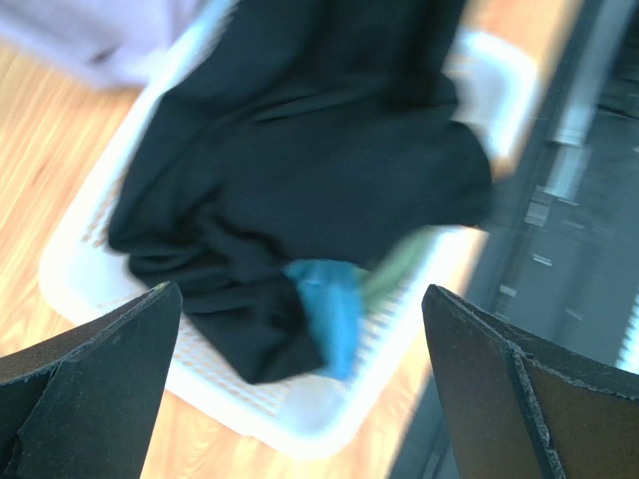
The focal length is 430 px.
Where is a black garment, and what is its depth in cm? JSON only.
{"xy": [307, 157], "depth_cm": 27.6}
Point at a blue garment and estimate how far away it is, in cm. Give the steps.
Pixel: (322, 278)
Edges: (308, 324), (362, 305)
Apparent span = sqrt((362 - 308)^2 + (324 - 305)^2) = 57 px
True span: about 4.3 cm
Depth = focal length * true span / apparent span = 430 * 4.3 / 57 = 32.4 cm
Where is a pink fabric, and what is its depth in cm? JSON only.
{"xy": [103, 37], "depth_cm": 39.3}
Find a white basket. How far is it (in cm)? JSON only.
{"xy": [301, 413], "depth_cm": 31.5}
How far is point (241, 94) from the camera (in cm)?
31.6
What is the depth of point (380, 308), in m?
0.326
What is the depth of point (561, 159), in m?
0.426
